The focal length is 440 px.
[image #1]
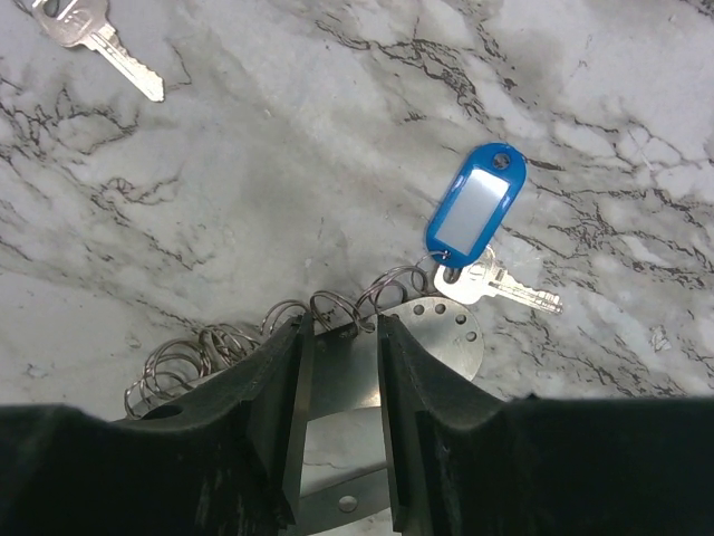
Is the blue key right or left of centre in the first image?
Right
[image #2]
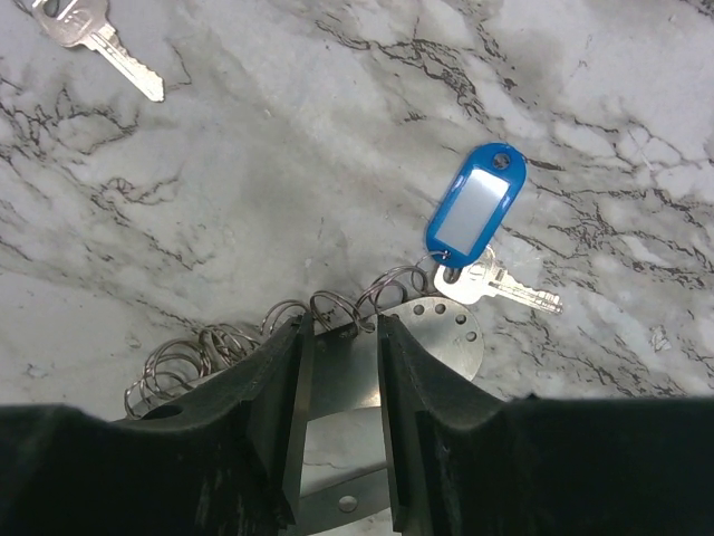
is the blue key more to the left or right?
Right
